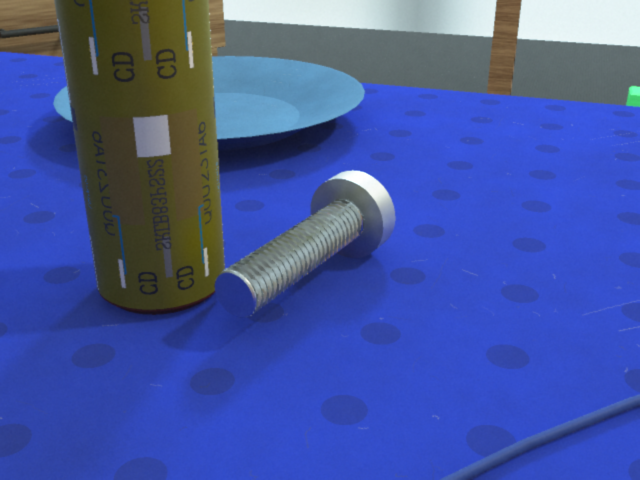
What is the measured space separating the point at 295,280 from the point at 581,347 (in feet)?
0.36

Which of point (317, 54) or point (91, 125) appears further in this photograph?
point (317, 54)

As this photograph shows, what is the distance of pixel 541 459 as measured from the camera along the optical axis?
22.7 centimetres

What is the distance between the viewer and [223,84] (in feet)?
1.92

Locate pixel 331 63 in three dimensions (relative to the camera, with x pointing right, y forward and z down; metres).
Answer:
(0.063, 4.105, -0.963)

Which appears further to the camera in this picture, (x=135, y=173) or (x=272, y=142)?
(x=272, y=142)

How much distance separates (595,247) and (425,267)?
0.09m

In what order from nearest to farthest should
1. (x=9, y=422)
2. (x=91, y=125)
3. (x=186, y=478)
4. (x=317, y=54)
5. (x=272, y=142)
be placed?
(x=186, y=478) → (x=9, y=422) → (x=91, y=125) → (x=272, y=142) → (x=317, y=54)

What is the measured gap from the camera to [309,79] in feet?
1.87

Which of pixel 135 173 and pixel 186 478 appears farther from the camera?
pixel 135 173

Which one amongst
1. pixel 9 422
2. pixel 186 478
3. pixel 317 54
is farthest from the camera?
pixel 317 54

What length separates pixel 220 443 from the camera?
0.763 feet

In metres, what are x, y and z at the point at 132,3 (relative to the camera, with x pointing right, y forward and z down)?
(-0.061, 0.243, -0.076)

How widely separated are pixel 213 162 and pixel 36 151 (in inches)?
9.05

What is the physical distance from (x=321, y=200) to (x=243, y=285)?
8.1cm

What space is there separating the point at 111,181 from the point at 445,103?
0.35 metres

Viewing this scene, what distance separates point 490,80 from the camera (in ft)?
11.07

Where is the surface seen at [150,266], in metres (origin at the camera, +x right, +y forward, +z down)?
(-0.064, 0.285, 0.010)

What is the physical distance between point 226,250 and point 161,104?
4.10 inches

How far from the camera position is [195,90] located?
0.877 feet

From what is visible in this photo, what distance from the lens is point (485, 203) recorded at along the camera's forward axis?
0.40 metres

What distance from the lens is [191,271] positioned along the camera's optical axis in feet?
0.96

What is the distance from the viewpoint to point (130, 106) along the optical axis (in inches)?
10.14
